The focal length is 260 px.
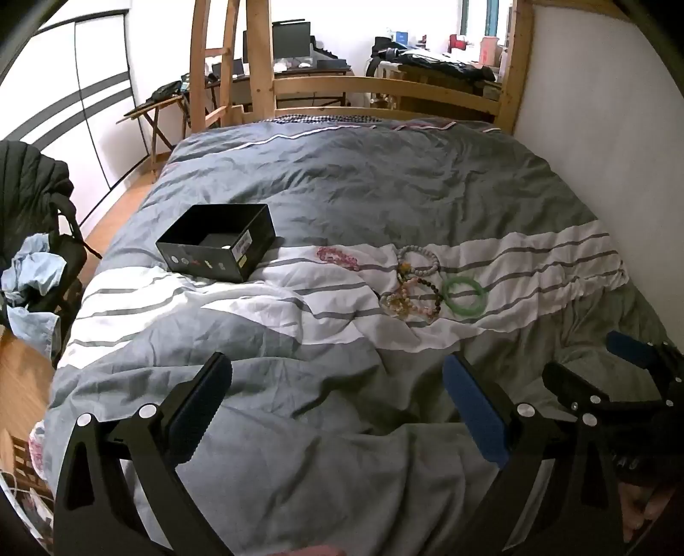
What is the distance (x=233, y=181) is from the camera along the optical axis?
0.554 m

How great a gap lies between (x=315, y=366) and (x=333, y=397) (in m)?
0.039

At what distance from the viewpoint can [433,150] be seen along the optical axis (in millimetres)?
657

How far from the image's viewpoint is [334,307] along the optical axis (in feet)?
1.184

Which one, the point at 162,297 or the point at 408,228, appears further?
the point at 408,228

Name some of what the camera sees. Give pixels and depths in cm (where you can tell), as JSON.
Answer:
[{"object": "open black box", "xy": [218, 241]}, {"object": "white wall", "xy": [598, 107]}, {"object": "green bangle", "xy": [464, 295]}, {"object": "pink bead bracelet", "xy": [338, 258]}, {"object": "grey bead bracelet", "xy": [418, 258]}, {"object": "wooden footboard", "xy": [384, 86], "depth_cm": 84.7}]

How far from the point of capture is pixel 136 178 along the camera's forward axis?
1.896 m

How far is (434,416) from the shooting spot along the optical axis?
27.3 cm

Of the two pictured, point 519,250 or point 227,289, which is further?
point 519,250

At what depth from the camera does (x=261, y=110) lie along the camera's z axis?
0.908 meters

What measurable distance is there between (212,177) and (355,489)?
2.225 ft

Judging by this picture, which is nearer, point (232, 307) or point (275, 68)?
point (232, 307)

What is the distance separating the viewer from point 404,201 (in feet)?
1.738

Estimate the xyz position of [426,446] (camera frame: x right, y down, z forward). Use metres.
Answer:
(0.076, 0.143, 0.191)

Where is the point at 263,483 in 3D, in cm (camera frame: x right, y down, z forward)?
(-5.1, 13.4, 13.6)

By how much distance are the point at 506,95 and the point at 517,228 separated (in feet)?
2.850

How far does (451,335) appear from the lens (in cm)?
34.2

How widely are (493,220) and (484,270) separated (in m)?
0.137
